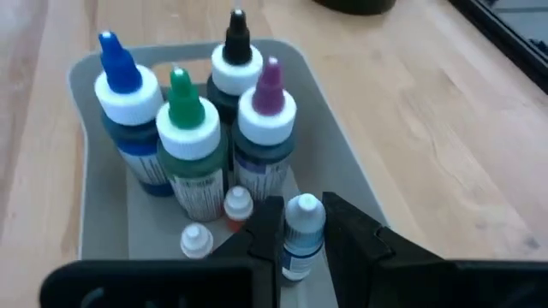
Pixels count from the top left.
(1) Any idea how wide the purple-capped bottle at (263, 137) is?
Solution: I'd estimate 3.0 cm.
(2) Checking: how far is the small white-capped bottle at (305, 210) from the green bottle at (193, 145)?
Solution: About 5.5 cm, straight-line.
(3) Tell me how far into the scene the small white-capped bottle at (305, 210) sits, measured from the camera.
Solution: It's roughly 9.5 cm from the lens.
